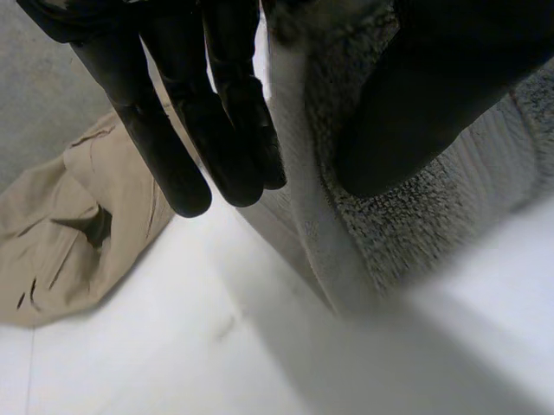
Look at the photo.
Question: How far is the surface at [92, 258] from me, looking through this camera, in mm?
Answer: Maybe 331 mm.

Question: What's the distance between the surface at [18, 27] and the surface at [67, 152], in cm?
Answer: It's about 37.3 cm.

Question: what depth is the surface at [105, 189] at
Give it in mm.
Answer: It's about 316 mm away.

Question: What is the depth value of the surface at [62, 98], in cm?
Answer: Somewhere near 60.1 cm.

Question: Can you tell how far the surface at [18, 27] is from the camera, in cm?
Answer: 53.8 cm.

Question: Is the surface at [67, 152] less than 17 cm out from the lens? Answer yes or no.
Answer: no

